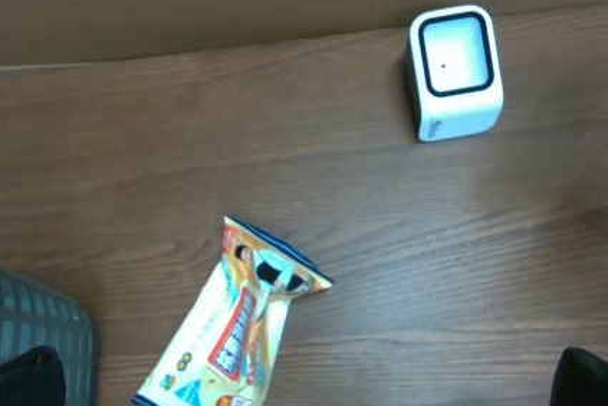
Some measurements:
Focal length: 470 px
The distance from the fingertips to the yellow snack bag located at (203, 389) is 406 millimeters.
